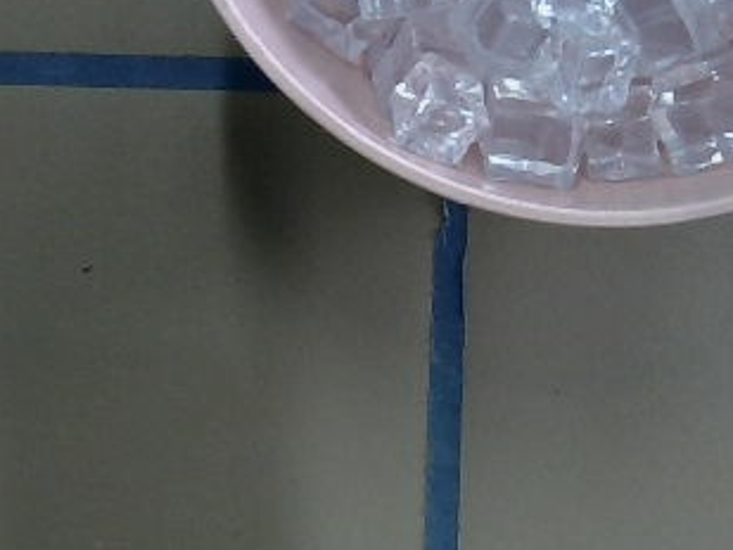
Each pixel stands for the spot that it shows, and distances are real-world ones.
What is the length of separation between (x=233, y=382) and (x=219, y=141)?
2.92 inches

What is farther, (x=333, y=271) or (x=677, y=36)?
(x=333, y=271)

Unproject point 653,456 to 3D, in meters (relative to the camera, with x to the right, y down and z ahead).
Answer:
(0.087, 0.055, 0.331)

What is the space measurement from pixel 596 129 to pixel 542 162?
0.017 m

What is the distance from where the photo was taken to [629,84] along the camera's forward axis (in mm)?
275

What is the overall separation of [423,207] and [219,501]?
0.110m

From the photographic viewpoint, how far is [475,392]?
1.093ft

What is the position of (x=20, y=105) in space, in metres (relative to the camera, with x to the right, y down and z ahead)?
(-0.106, -0.052, 0.340)

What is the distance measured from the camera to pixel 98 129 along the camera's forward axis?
1.112 ft

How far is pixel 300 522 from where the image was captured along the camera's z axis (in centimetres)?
33.6

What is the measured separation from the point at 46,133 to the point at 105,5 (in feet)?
0.142

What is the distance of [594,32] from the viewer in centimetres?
27.1

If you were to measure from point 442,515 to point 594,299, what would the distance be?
8.0cm

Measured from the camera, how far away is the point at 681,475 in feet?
1.083

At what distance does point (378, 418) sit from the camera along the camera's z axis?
33.5cm

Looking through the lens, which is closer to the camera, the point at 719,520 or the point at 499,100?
the point at 499,100

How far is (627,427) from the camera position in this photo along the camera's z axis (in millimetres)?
331

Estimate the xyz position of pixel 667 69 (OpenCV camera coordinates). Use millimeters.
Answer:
(76, -52, 275)

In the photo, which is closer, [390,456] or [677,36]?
[677,36]

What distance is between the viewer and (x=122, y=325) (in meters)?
0.339

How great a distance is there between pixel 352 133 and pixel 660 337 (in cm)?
13.7
